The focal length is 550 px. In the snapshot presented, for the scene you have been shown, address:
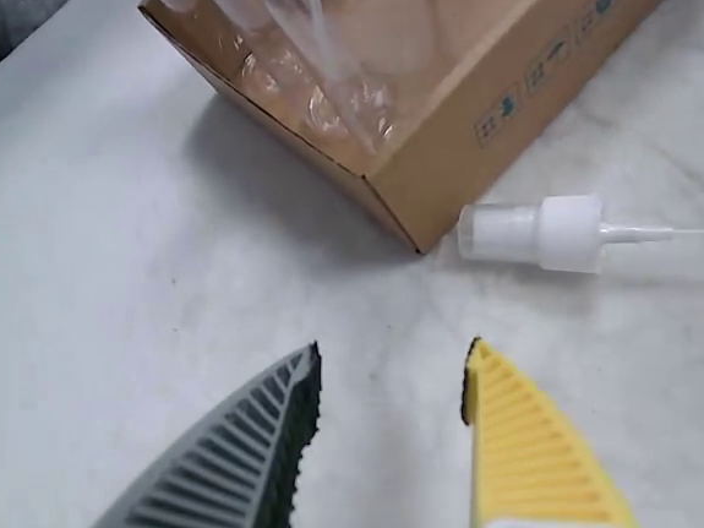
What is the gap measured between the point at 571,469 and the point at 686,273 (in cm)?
9.5

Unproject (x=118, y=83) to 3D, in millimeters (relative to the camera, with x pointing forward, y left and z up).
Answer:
(332, 137, 106)

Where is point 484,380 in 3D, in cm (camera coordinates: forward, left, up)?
(11.8, -2.8, -2.5)

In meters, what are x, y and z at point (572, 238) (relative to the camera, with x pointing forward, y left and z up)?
(0.156, -0.062, 0.007)

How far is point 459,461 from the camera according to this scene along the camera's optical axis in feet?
0.527

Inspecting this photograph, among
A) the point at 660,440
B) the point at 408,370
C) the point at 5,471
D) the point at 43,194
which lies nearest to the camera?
the point at 660,440

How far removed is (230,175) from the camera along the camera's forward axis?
0.256 metres

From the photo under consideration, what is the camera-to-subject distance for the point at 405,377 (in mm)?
179

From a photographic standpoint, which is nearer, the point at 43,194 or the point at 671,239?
the point at 671,239

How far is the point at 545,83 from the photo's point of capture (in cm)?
17.6

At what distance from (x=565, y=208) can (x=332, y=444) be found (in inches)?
4.05

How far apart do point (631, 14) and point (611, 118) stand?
0.117ft

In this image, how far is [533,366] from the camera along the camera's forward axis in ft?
0.536

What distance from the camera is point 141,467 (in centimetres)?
20.7

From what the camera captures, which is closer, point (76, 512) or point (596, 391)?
point (596, 391)

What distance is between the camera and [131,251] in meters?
0.262

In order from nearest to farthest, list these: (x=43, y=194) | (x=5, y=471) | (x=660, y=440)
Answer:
(x=660, y=440) → (x=5, y=471) → (x=43, y=194)

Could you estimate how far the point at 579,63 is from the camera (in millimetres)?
183

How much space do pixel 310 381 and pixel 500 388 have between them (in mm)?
40

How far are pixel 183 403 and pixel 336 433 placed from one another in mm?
67

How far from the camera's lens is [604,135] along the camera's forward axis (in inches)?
7.32

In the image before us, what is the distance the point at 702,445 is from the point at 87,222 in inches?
10.88
